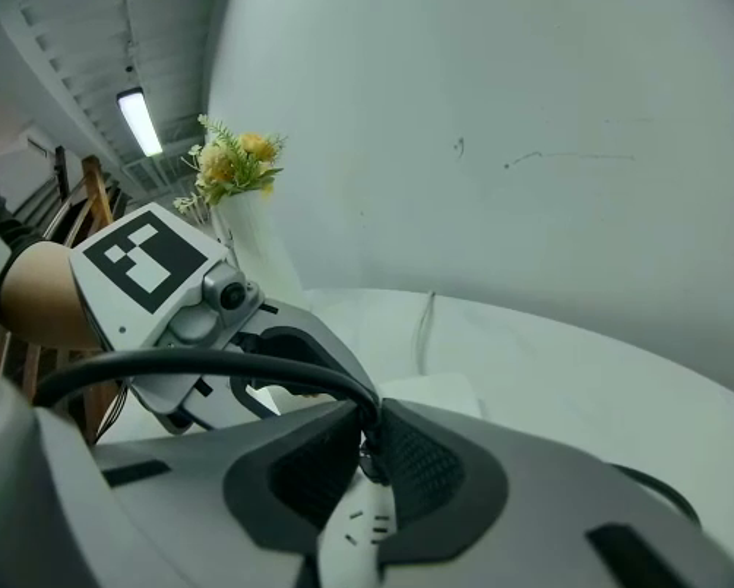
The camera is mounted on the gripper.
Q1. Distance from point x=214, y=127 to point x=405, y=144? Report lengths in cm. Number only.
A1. 27.9

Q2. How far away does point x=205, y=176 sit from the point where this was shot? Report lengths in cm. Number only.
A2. 25.4

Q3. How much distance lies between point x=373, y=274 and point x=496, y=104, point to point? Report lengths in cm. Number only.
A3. 38.9

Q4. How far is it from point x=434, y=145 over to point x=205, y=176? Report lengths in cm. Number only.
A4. 33.2

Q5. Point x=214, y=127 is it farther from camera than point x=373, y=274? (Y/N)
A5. N

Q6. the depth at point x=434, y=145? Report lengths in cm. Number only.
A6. 26.3

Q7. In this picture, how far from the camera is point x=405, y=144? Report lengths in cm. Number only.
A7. 29.5

